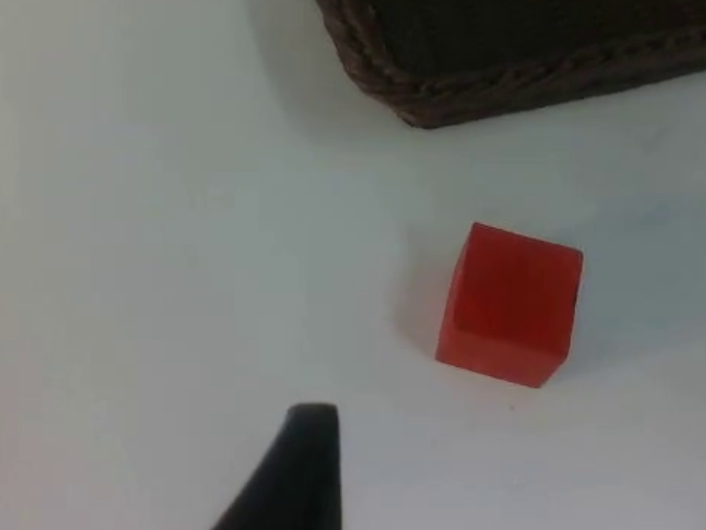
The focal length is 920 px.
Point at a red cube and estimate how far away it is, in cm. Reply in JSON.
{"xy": [509, 304], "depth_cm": 37.9}
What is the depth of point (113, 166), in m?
0.451
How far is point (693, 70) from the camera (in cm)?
48.6
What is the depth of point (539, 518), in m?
0.391
